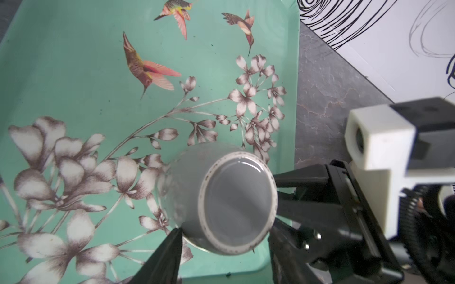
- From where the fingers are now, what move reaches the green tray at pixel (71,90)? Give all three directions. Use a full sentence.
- Travel 13.9 centimetres to the left, 6.4 centimetres up and 9.1 centimetres forward.
